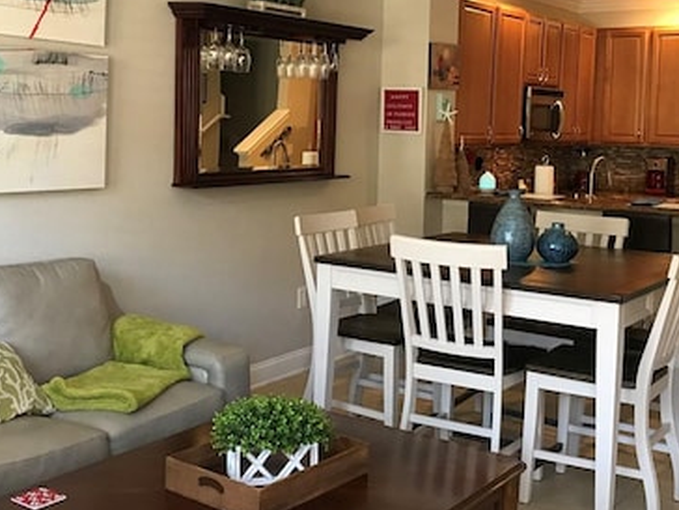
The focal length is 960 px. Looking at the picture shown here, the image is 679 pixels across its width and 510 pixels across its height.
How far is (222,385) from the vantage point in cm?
368

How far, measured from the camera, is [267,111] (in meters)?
4.89

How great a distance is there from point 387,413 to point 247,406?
1746 mm

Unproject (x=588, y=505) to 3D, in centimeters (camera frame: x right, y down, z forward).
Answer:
(94, 94, 374)

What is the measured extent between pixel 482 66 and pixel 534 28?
2.73 ft

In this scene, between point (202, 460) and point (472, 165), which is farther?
point (472, 165)

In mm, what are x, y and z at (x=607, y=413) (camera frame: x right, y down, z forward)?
(919, 542, 3375)

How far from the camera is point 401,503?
8.06ft

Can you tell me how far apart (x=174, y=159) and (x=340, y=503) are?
2381 mm

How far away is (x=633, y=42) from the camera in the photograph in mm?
7805

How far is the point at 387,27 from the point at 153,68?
1931 millimetres

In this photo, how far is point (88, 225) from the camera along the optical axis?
407cm

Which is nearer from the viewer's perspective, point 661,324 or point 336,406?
point 661,324

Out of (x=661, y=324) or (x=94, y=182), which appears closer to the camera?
(x=661, y=324)

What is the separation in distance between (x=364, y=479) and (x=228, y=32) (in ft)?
8.51

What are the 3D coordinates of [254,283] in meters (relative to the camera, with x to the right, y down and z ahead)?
(-0.45, 0.14, 5.07)

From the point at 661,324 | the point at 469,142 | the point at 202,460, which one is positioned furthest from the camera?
the point at 469,142

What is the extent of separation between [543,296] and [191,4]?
6.64ft

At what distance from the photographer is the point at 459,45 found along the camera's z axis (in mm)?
6164

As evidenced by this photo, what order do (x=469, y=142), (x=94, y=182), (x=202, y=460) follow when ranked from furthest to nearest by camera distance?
(x=469, y=142) > (x=94, y=182) > (x=202, y=460)

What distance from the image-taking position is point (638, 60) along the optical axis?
779cm

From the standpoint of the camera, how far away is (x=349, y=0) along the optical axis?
544 centimetres

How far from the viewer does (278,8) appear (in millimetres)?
4741
